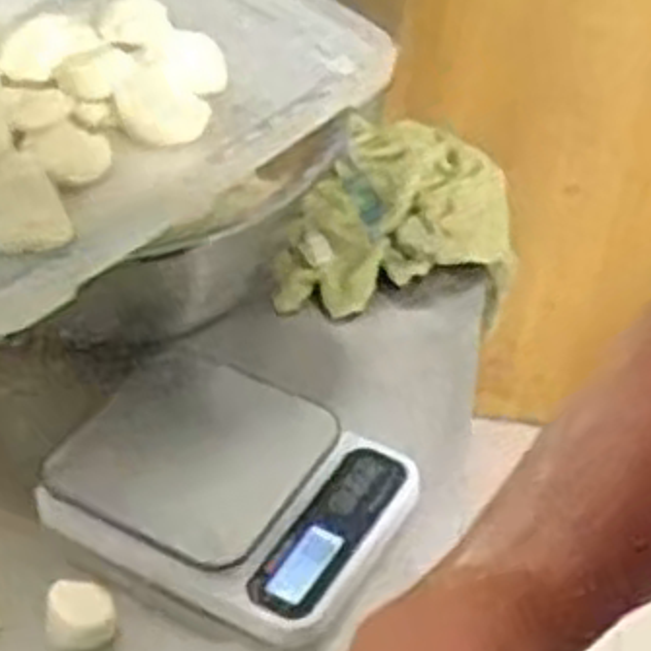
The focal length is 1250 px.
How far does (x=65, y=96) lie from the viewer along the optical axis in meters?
0.781

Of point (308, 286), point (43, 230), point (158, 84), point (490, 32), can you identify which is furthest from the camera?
point (490, 32)

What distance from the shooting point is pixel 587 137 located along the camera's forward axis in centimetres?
148.0

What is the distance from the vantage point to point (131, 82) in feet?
2.569

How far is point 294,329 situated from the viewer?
86.1 cm

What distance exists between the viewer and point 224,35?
0.836 metres

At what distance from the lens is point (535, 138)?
1481mm

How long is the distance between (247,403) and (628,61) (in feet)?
2.731

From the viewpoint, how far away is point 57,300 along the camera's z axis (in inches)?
27.03

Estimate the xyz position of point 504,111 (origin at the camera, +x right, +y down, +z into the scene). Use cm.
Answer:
(20.7, -24.6, 147.4)

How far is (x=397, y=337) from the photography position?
2.914 ft

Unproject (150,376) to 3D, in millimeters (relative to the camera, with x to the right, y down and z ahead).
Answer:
(-105, 31, 754)

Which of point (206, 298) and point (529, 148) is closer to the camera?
point (206, 298)

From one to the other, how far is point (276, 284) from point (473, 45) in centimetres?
66.8

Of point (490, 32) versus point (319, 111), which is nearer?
point (319, 111)

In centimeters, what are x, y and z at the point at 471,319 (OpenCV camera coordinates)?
(10.4, -0.4, 90.0)

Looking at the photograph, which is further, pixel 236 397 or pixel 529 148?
pixel 529 148

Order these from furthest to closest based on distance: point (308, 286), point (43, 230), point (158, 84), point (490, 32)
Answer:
point (490, 32)
point (308, 286)
point (158, 84)
point (43, 230)

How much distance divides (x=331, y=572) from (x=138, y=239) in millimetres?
217

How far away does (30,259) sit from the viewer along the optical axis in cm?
70.0

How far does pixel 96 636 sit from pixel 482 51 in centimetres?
95.4

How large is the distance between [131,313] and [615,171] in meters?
0.886
